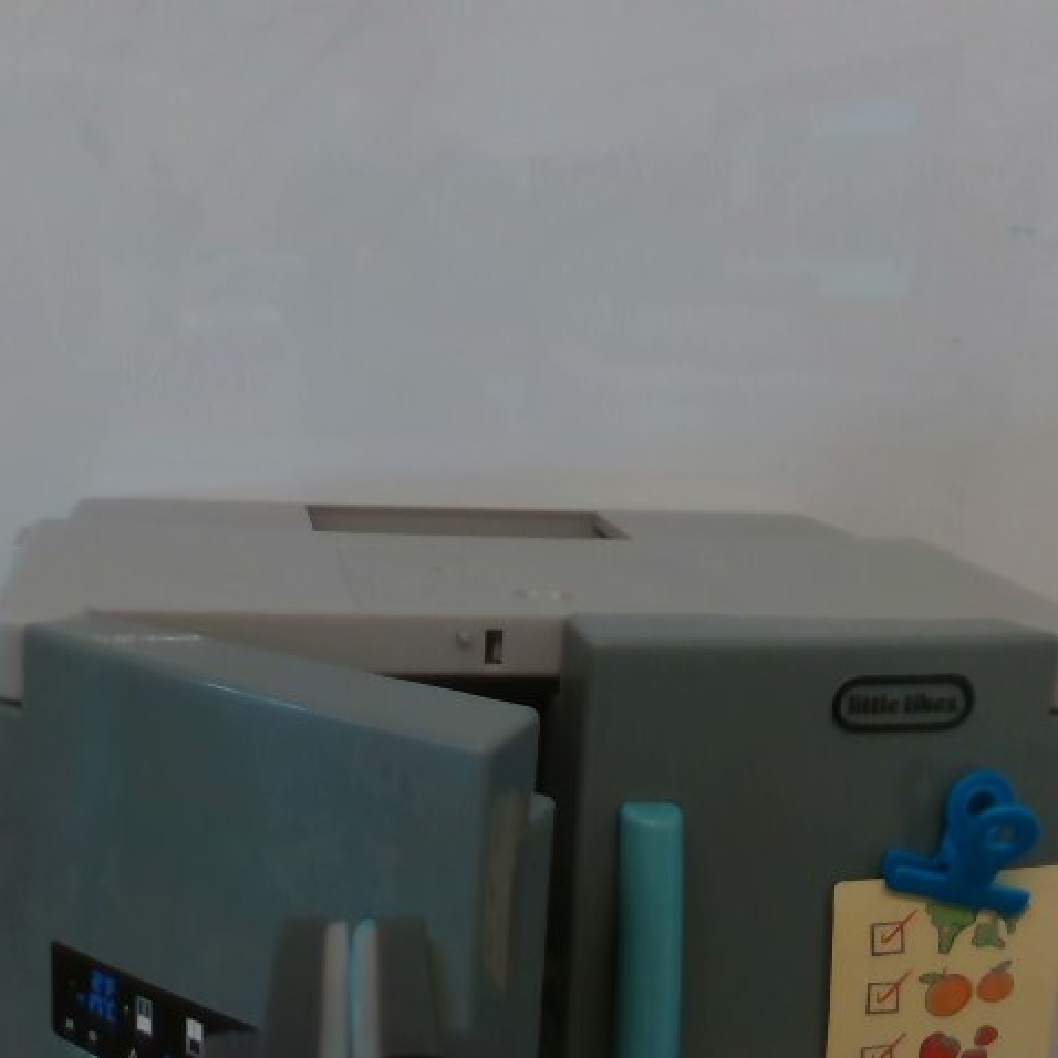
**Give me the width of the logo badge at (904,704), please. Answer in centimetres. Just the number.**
1.8

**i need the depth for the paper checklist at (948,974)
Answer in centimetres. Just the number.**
44.0

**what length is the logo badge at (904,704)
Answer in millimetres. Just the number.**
45

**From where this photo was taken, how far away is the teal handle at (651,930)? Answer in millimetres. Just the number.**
425

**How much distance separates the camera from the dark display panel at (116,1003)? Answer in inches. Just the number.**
15.2

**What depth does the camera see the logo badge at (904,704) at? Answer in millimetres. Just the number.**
428

